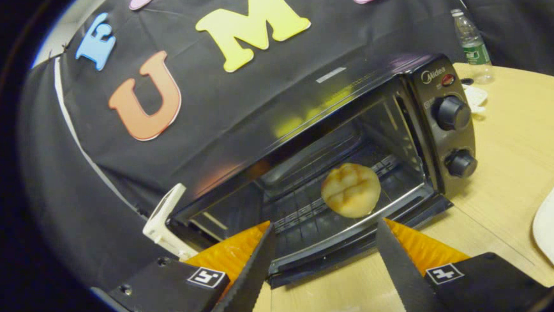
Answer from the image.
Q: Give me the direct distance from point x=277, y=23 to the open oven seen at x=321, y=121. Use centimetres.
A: 65.4 centimetres
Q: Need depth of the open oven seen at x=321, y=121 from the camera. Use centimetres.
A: 14.1 centimetres
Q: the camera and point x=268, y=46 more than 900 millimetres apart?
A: no
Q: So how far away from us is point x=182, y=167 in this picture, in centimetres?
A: 65.6 centimetres
